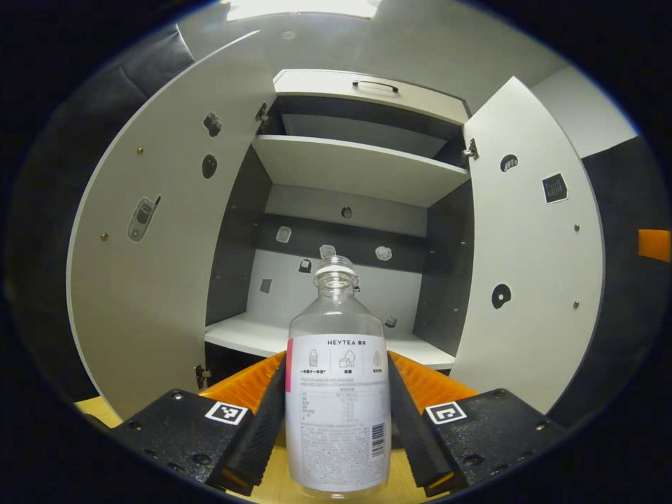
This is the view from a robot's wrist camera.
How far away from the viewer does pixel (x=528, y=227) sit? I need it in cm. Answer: Estimated at 21.1 cm.
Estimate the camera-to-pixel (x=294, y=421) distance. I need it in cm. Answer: It's 8.2 cm away.
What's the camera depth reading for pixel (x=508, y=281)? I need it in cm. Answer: 24.8 cm.
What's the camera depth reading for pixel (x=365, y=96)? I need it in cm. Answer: It's roughly 36.7 cm from the lens.
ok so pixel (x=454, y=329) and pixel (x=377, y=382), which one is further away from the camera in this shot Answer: It's pixel (x=454, y=329).
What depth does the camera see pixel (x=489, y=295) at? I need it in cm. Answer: About 28.7 cm.
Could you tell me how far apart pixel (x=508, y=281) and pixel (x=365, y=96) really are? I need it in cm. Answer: roughly 47.7 cm
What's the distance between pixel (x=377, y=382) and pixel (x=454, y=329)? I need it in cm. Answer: Just about 35.0 cm.
